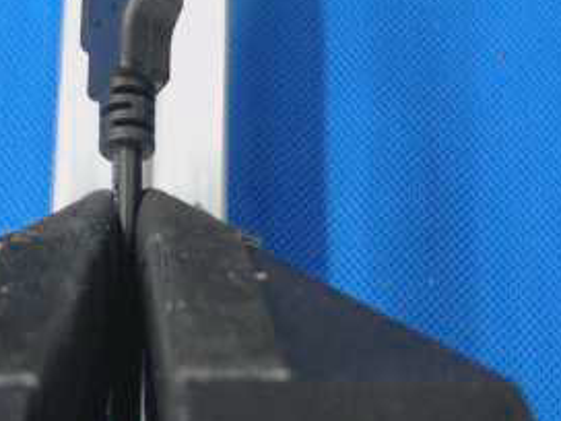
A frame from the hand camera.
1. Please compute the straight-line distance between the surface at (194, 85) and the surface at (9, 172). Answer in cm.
4.3
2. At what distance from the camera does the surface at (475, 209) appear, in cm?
26.3
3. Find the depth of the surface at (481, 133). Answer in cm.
27.0
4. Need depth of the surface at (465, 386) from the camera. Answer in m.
0.081
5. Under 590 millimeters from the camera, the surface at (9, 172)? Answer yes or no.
yes
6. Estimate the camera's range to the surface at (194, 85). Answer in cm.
23.4
